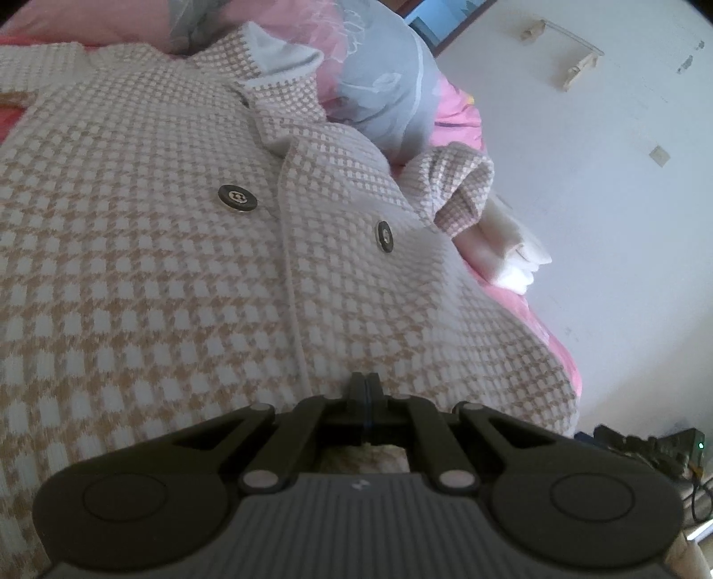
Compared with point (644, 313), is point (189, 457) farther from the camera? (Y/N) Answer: N
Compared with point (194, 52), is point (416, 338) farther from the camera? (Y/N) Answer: N
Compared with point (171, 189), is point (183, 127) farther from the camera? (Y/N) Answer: Y
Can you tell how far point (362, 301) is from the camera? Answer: 21 cm
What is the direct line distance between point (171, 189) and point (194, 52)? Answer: 41 cm
